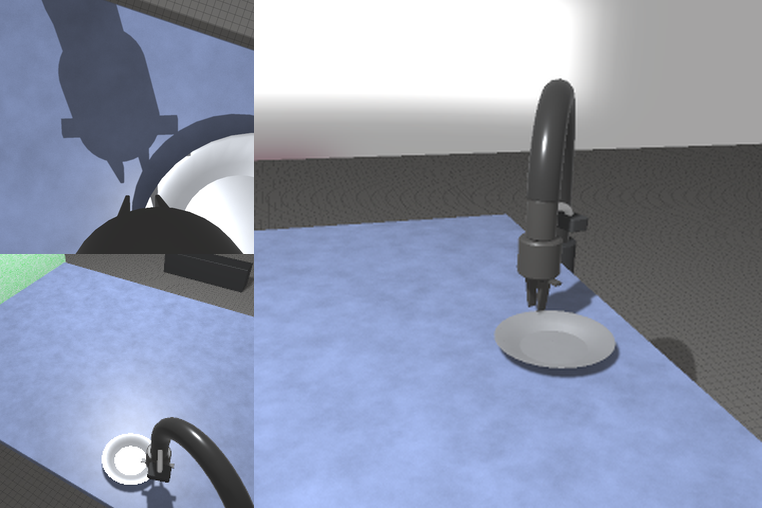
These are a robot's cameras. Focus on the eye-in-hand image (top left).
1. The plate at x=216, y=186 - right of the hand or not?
yes
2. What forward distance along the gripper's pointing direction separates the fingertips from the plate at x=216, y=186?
about 0.021 m
